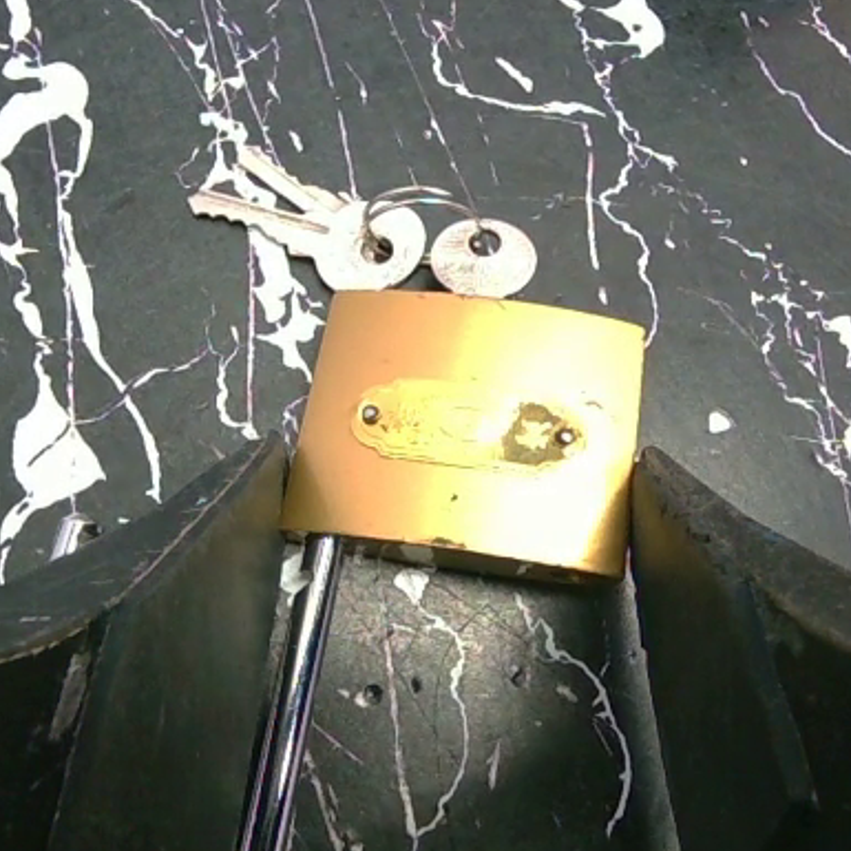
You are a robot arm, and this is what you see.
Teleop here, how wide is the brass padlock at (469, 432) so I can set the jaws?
5.5 cm.
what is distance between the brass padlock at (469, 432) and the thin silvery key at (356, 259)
4.5 cm.
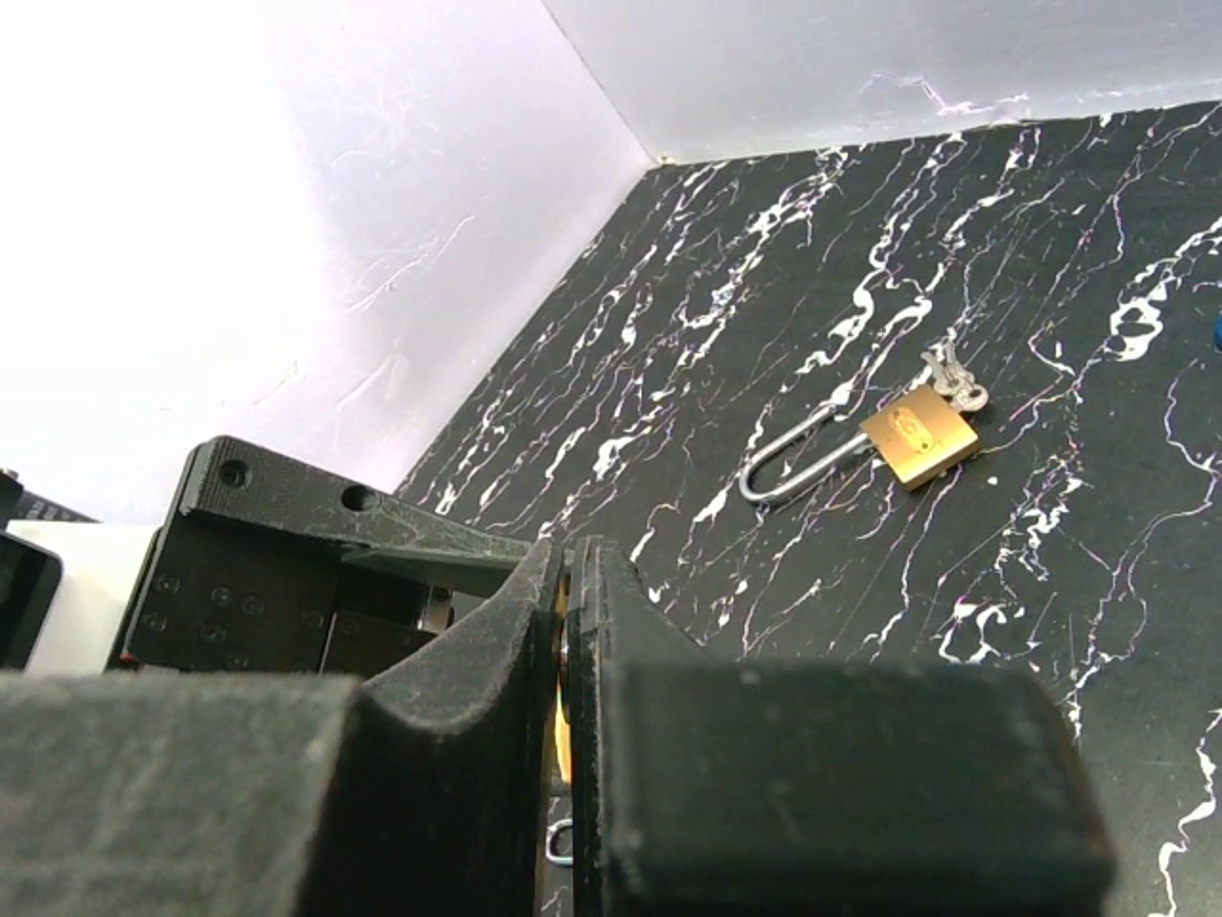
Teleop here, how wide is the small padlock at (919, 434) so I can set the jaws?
4.5 cm.
